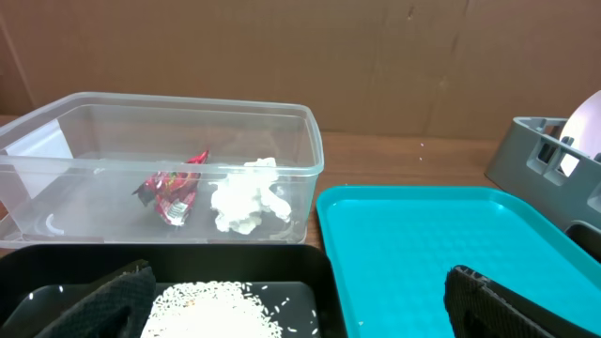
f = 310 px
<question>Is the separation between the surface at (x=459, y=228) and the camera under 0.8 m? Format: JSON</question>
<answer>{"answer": true}</answer>
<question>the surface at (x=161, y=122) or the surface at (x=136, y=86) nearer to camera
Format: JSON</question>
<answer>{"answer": "surface at (x=161, y=122)"}</answer>
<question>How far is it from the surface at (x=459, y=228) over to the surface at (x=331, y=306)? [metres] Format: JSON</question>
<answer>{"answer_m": 0.224}</answer>
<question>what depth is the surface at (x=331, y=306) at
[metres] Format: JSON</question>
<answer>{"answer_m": 0.251}</answer>
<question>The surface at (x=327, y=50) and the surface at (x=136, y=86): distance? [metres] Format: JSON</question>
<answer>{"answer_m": 0.352}</answer>
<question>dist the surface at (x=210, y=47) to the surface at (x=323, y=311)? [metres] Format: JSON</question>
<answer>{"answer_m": 0.461}</answer>
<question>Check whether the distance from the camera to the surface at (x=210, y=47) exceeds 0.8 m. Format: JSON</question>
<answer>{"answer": false}</answer>
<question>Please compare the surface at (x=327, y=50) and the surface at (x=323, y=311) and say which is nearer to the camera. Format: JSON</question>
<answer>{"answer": "surface at (x=323, y=311)"}</answer>
